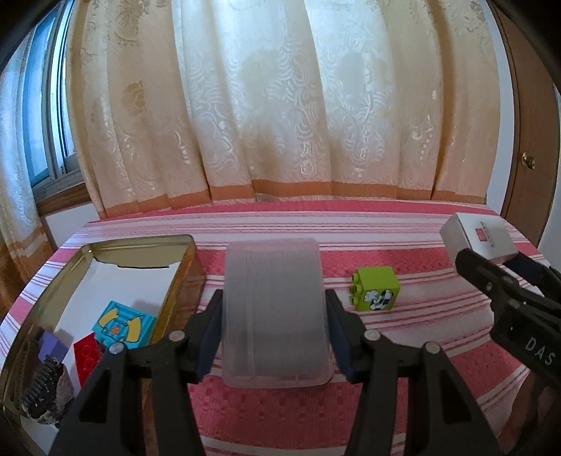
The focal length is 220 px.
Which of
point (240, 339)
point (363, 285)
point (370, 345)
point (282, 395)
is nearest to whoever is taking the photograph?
point (370, 345)

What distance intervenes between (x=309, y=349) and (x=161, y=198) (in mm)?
440

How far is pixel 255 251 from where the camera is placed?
0.116 meters

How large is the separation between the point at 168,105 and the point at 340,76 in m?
0.314

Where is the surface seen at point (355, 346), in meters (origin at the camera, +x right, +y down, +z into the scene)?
(0.031, 0.041, 0.071)

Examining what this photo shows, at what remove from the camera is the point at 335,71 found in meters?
0.285

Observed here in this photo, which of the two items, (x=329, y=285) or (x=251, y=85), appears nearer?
(x=329, y=285)

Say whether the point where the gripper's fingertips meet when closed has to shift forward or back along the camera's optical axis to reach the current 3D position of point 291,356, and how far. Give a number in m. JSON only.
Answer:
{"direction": "back", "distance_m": 0.041}

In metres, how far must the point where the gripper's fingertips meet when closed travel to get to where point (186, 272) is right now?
0.095

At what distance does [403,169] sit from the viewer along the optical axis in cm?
38.4

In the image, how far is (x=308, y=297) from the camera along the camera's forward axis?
103mm

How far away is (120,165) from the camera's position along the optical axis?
35.3 centimetres

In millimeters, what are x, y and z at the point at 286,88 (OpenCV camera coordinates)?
(20, -252, 293)

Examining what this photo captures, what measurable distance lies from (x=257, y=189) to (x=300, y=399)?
37.8 cm

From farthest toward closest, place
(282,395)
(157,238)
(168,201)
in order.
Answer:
1. (168,201)
2. (157,238)
3. (282,395)

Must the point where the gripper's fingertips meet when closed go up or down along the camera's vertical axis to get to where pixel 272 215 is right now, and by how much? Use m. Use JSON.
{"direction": "up", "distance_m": 0.078}

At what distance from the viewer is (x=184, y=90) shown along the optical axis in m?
0.288

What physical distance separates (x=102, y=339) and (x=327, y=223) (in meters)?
0.332

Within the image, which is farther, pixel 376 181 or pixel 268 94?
pixel 376 181

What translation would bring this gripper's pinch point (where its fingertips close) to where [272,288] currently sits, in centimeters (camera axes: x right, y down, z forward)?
(-0.1, -1.1, -2.5)

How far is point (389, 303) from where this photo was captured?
17.9 centimetres

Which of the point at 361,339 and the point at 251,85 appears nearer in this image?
the point at 361,339

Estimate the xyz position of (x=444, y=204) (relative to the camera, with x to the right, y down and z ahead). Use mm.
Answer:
(410, -87, 392)

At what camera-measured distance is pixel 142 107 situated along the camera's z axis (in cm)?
30.3

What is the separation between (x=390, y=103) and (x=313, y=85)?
0.492 ft

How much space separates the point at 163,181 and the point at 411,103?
538 mm

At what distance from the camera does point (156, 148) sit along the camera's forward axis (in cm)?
34.8
